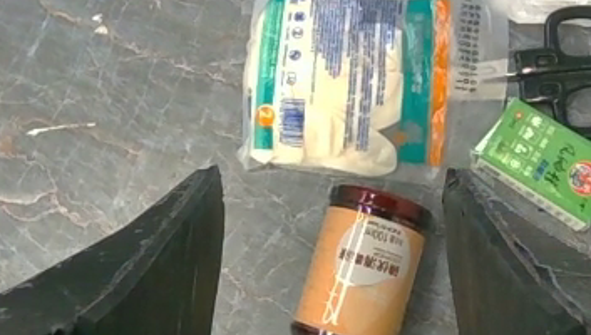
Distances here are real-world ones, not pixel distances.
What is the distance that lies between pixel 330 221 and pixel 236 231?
2.24 inches

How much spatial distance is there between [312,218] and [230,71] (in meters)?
0.083

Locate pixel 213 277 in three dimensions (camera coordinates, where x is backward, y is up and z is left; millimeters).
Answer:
(-138, -20, 15)

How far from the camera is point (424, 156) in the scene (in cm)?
33.6

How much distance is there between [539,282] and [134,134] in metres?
0.290

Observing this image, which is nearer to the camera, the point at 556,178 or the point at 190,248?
the point at 190,248

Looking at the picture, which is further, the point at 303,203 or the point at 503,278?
the point at 303,203

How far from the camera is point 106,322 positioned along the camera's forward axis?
0.078 meters

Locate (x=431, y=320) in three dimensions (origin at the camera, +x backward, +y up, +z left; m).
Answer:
(-0.325, -0.067, -0.061)

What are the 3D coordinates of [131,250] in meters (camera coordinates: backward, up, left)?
(-0.102, -0.011, 0.022)

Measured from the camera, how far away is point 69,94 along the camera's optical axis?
36.3cm

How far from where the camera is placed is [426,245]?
331 mm

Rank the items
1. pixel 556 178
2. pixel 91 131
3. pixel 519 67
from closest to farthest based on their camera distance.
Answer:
pixel 556 178
pixel 519 67
pixel 91 131

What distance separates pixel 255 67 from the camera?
341 millimetres

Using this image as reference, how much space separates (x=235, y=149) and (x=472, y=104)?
0.115 m

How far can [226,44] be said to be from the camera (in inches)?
14.18

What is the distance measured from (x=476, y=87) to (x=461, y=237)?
8.71 inches

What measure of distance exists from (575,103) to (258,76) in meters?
0.151

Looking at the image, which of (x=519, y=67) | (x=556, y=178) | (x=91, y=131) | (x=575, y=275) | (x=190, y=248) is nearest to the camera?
(x=575, y=275)

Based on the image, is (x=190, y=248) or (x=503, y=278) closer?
(x=503, y=278)

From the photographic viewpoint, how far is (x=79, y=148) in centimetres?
35.7

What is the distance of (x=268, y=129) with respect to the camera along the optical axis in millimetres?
337

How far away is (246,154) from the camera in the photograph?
342 mm
